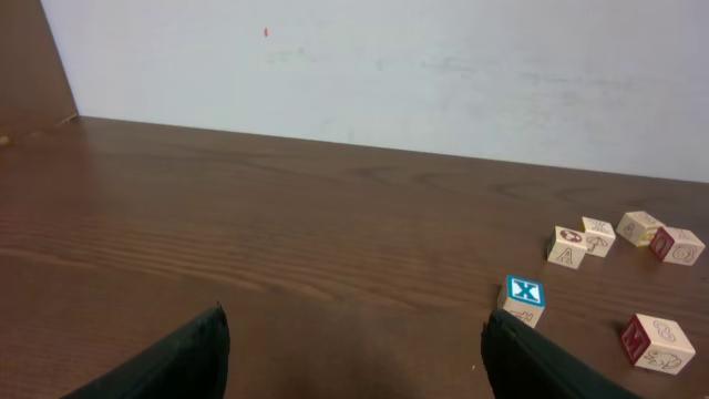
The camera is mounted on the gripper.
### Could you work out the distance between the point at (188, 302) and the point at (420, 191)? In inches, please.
12.4 inches

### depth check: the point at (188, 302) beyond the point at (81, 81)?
no

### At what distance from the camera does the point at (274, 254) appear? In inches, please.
14.4 inches

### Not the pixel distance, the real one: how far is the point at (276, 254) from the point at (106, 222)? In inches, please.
7.7 inches

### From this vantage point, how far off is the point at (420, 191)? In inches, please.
19.5 inches

